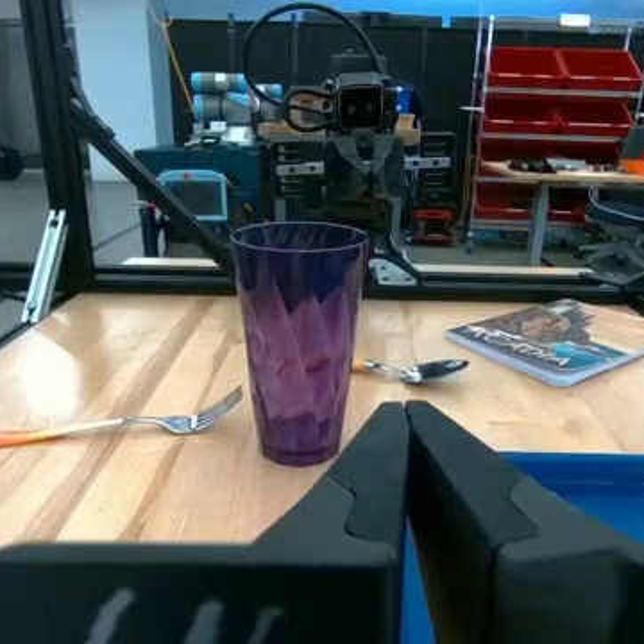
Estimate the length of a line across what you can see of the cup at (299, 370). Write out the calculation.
Real size ≈ 16.6 cm
Edge pixels: (299, 222), (299, 464)
Apparent size = 464 - 222 = 242 px
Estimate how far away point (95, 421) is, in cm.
44.8
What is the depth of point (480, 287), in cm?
75.3
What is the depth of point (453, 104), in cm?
392.4
